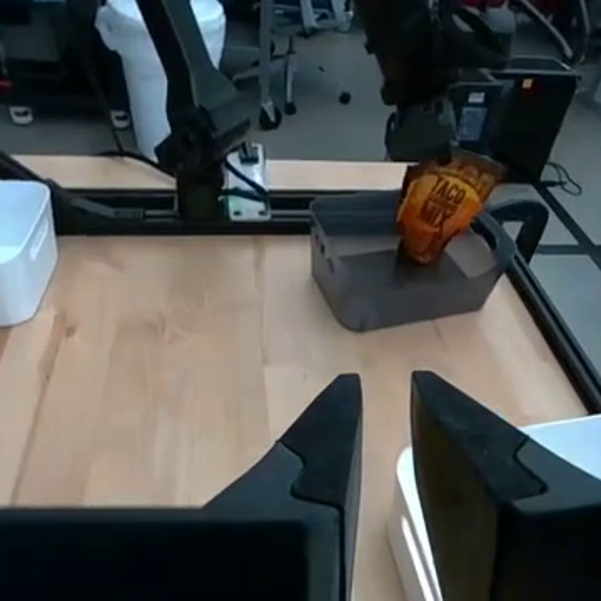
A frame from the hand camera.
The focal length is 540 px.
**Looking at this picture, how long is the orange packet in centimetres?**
12.4 cm

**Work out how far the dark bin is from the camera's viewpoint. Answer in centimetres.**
57.1 cm

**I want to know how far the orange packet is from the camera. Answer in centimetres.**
53.4 cm

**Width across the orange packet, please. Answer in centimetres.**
7.8 cm

